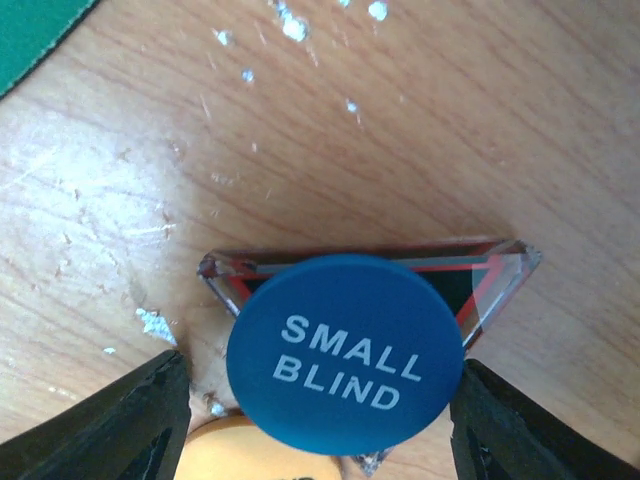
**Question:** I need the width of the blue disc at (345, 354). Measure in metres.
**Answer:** 0.048 metres

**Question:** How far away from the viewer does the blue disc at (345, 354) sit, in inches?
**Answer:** 3.1 inches

